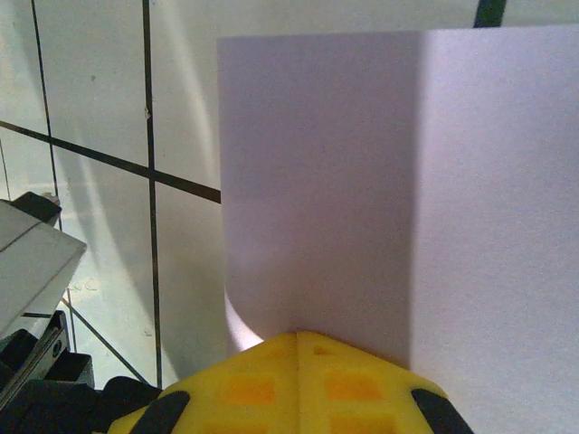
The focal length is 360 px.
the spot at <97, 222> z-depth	16.5 cm
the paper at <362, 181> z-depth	7.4 cm
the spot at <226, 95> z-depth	9.3 cm
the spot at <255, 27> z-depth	8.4 cm
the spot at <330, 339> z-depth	8.5 cm
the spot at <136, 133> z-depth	12.8 cm
